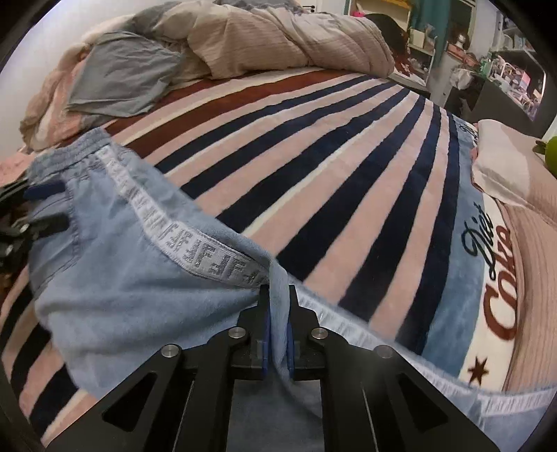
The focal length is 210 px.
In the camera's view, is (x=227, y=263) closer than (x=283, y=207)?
Yes

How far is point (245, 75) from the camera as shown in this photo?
46.2cm

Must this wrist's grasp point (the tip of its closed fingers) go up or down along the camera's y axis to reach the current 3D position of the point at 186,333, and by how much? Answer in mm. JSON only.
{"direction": "down", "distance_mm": 24}

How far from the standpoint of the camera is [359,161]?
0.266 m

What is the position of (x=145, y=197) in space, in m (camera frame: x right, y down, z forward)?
(-0.118, -0.036, 0.170)

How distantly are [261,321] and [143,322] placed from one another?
0.263ft

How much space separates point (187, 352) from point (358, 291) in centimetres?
14.4

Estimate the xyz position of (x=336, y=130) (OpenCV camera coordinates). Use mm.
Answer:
(103, -174, 312)

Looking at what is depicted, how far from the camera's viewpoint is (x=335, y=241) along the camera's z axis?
19.2 centimetres

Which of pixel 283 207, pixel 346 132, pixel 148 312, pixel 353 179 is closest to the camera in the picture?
pixel 148 312

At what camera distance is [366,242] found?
0.193 meters

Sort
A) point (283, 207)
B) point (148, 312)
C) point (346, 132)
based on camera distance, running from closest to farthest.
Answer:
point (148, 312)
point (283, 207)
point (346, 132)

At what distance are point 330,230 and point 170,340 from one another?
0.538 feet

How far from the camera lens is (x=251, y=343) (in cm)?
7.3

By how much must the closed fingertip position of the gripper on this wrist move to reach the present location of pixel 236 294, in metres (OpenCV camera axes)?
(-0.024, 0.000, 0.000)

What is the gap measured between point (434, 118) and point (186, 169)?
0.699 metres

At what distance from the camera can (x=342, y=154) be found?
0.272 meters

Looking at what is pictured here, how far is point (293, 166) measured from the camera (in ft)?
0.819

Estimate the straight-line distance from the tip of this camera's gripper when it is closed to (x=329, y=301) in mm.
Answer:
55

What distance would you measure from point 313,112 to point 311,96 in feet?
0.319

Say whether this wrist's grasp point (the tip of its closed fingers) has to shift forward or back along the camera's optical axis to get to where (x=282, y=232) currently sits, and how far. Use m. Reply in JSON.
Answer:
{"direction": "forward", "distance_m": 0.067}

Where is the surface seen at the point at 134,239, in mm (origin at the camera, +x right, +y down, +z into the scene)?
(-112, 3, 147)

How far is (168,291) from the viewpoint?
0.416 feet

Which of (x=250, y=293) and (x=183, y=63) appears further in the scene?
(x=183, y=63)

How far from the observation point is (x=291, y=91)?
0.407m

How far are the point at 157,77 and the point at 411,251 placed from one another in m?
0.576

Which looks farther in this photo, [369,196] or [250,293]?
[369,196]
